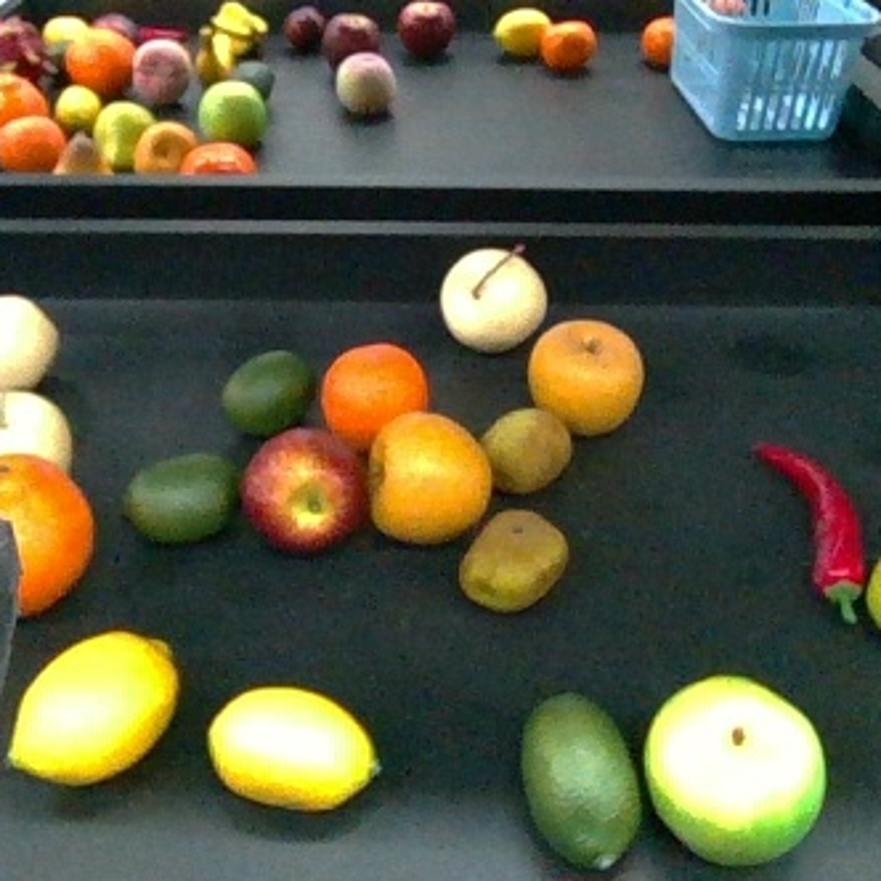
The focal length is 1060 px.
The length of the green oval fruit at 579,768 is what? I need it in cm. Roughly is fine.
8 centimetres
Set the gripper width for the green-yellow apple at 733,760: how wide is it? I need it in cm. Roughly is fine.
8 centimetres
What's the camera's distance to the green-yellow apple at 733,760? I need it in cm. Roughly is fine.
50 centimetres
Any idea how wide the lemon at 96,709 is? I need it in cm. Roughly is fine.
7 centimetres
